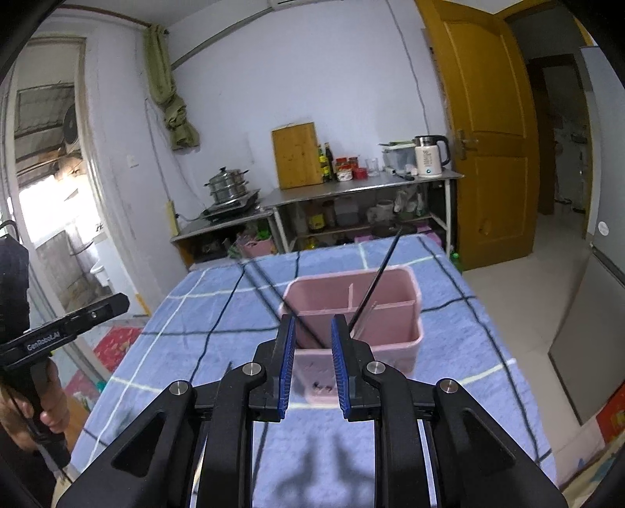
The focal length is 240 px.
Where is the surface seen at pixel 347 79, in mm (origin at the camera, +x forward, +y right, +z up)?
(1280, 247, 1260)

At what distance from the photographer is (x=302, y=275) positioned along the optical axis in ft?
1.90

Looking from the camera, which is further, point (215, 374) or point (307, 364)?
point (215, 374)

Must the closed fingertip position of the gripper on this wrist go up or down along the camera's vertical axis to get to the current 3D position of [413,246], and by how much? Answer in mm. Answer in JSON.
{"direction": "up", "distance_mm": 79}

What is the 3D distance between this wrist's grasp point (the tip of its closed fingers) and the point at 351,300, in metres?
0.15

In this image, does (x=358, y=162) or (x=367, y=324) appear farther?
(x=358, y=162)

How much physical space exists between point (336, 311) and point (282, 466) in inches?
7.91

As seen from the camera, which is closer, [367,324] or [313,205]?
[367,324]

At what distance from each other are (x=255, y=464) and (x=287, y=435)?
0.06m

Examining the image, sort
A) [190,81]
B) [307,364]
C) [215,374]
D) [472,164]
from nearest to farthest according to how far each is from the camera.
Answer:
[307,364] < [215,374] < [472,164] < [190,81]

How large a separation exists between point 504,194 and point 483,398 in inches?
63.48

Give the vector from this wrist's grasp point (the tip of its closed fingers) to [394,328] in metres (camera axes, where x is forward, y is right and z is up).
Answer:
(0.127, 0.094, -0.037)

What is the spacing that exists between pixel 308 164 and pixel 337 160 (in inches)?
7.88

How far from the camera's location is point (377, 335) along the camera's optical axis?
26.4cm

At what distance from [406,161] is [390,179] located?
20.5 cm

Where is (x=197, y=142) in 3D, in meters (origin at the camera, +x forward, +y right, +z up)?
(1.522, -0.866, 0.925)

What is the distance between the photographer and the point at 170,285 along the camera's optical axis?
1369 millimetres

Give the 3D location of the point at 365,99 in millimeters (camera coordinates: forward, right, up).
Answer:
(1343, 376, 1119)

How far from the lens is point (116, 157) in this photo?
932 mm

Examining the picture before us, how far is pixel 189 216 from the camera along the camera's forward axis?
159.6 centimetres

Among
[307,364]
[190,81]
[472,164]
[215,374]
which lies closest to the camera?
[307,364]

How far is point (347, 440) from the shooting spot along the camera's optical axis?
0.22 metres

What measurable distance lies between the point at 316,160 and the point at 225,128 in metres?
0.74

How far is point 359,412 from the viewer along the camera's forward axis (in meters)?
0.07

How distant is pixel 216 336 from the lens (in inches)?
17.36

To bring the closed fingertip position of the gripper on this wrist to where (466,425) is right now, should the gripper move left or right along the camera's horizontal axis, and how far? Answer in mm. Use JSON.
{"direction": "right", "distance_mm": 47}

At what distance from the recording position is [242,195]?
1452 mm
